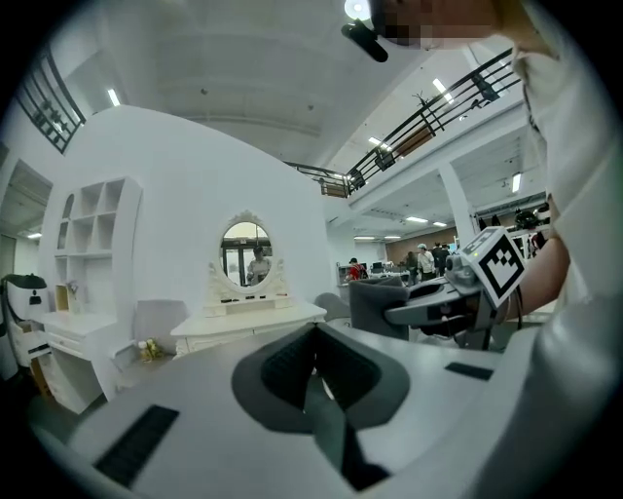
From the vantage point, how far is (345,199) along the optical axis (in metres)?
3.743

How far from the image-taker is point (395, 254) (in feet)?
17.897

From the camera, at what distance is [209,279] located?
104.6 centimetres

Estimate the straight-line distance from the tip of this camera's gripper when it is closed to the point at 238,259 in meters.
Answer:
1.274

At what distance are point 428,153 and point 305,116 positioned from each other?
145.50 inches

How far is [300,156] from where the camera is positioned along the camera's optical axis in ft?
16.709

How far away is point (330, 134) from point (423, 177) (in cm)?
341.3

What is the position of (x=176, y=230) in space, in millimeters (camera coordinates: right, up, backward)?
(-1154, 168, -993)

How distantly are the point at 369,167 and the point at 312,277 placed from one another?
3.423 metres

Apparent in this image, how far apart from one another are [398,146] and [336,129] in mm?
2298

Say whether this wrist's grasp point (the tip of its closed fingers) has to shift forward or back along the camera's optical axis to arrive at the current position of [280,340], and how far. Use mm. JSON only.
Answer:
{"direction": "back", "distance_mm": 28}

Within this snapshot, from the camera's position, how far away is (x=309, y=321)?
2.947 feet

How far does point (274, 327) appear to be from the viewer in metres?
0.818

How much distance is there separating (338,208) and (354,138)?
2489 millimetres

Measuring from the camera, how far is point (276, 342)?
0.261ft

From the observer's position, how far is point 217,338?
0.670 m

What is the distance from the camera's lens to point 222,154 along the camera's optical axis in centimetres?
124.4

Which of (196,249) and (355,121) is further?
(355,121)

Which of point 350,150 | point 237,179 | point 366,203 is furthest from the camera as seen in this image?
point 350,150

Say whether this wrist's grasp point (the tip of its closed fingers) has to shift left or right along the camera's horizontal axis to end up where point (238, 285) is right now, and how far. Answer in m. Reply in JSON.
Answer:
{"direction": "left", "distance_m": 0.631}

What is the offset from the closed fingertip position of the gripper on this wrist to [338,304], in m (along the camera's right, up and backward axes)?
(0.260, -0.495, -1.305)

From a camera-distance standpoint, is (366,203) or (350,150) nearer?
(366,203)

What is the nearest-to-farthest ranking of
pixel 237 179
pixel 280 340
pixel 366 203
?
pixel 280 340 → pixel 237 179 → pixel 366 203

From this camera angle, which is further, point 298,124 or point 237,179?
point 298,124

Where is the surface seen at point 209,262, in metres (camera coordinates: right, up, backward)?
(-0.839, -0.104, -1.070)

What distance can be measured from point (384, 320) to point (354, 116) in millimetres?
5071

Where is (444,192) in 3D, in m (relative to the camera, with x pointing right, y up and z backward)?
(3.174, 1.381, -2.676)
